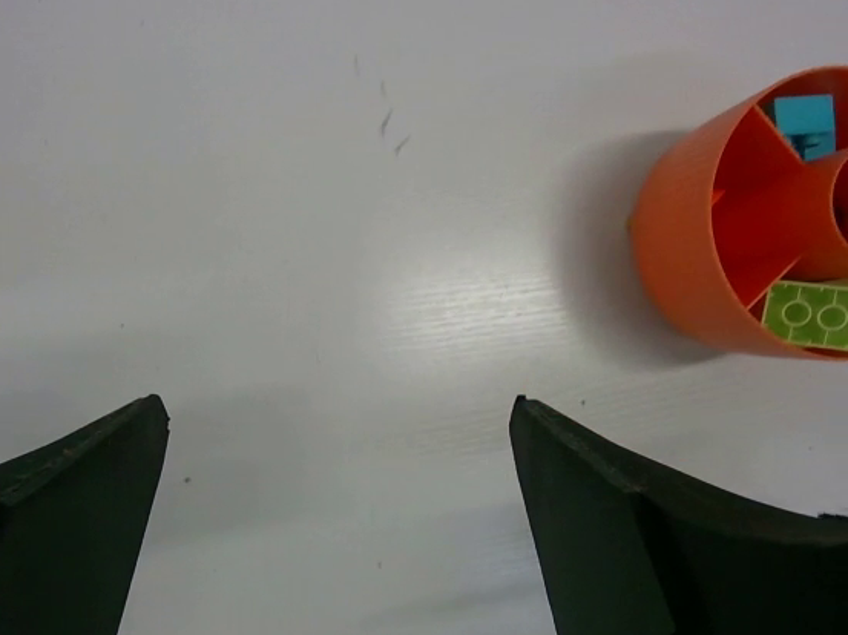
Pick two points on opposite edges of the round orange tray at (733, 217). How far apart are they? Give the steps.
Physical size ≈ 12.7 cm
Edge pixels: (739, 105), (739, 350)
Apparent size = 350 - 105 = 245 px
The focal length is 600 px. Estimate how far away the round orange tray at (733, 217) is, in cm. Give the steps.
Distance = focal length * physical size / apparent size = 600 * 12.7 / 245 = 31.1 cm
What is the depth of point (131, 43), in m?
0.360
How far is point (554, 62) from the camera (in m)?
0.384
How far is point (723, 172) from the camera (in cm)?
33.1
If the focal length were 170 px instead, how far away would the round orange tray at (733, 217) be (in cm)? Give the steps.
Distance = focal length * physical size / apparent size = 170 * 12.7 / 245 = 8.8 cm
